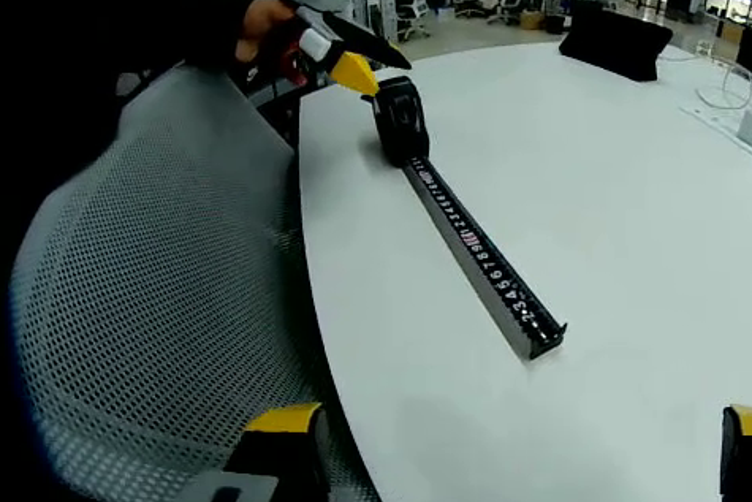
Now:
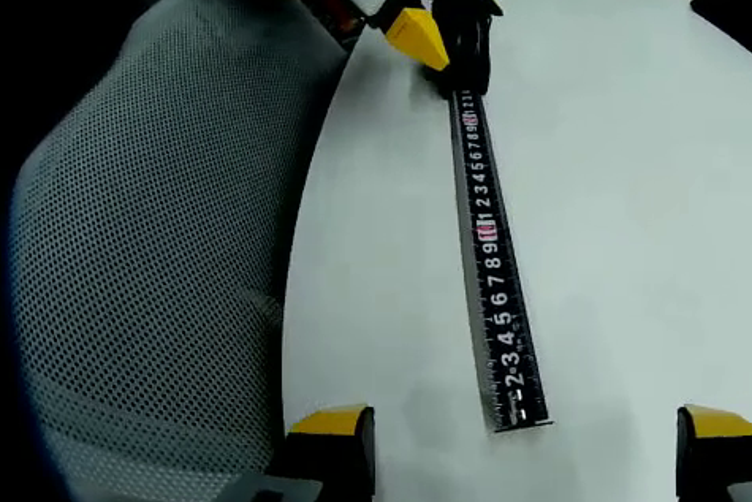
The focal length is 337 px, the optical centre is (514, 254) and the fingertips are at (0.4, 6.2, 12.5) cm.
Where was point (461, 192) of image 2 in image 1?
[445, 229]
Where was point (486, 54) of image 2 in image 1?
[422, 125]
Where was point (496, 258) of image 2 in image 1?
[498, 273]
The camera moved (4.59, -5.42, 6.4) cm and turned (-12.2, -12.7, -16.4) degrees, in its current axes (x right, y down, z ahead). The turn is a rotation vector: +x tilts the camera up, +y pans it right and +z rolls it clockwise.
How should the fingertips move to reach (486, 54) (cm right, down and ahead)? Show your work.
In image 1: (422, 125)
Lens distortion: large, but it mostly cancels out here
Without the rotation = (422, 125) rotated by (12.2, 12.7, 16.4) degrees = (546, 26)
Shift in x = 546 − 486 = 60 px
Pixels from centre = 546 − 514 = 32 px
Depth = (focal length × move right − pixels from centre × move ahead) / shift = (337 × 4.59 − 32 × 6.4) / 60 = (1546.83 − 204.8) / 60 = 1342.03 / 60 = 22.4 cm
Right of the camera ≈ -2.1 cm
Down from the camera ≈ -15.3 cm
From the fingertips = (right, down, depth) − fingertips = (-2.1, -15.3, 22.4) − (0.4, 6.2, 12.5) = (-2.5, -21.5, 9.9) cm
Between the fingers? no
